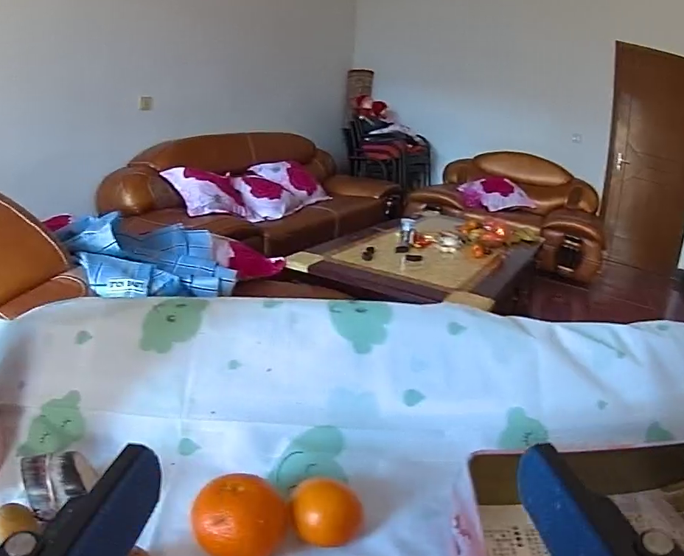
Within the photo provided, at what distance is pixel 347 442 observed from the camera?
266 millimetres

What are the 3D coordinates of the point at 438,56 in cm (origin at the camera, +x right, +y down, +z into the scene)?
(95.7, -222.4, 404.7)

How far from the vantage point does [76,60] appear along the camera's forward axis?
2.02 m

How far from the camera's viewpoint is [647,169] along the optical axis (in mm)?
3415

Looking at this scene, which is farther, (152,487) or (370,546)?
(370,546)

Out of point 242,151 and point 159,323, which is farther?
point 242,151

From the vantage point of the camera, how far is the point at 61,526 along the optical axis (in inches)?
2.53

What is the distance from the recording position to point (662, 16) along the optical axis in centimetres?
288.6

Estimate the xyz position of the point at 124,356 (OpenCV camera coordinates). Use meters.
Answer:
(-0.151, 0.052, 0.285)

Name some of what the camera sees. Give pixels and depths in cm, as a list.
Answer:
- small brown fruit [12, 520]: 15.7 cm

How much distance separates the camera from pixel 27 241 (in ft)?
3.20

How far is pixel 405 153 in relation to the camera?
3939mm

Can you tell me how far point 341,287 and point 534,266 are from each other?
119.2 cm

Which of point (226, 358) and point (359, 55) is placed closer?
point (226, 358)

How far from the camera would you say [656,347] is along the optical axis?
0.31 metres

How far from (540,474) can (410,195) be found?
3.54m

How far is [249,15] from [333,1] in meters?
1.25

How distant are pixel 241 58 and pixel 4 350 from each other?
338.9cm
